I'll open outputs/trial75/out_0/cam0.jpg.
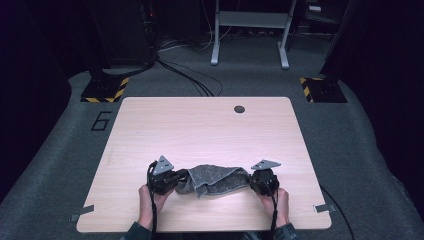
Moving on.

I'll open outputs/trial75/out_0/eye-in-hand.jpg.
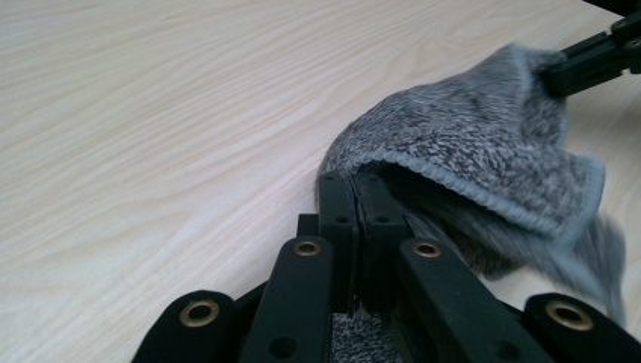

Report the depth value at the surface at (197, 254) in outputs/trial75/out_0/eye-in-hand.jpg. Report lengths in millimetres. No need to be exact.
Maybe 163 millimeters.
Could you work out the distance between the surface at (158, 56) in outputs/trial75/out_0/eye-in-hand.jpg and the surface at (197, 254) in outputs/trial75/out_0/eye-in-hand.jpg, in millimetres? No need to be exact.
Somewhere around 178 millimeters.
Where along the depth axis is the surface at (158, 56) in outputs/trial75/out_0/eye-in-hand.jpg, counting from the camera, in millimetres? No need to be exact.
Roughly 258 millimeters.
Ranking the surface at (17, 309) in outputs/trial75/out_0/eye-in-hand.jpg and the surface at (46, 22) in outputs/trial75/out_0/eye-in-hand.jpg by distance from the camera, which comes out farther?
Probably the surface at (46, 22) in outputs/trial75/out_0/eye-in-hand.jpg.
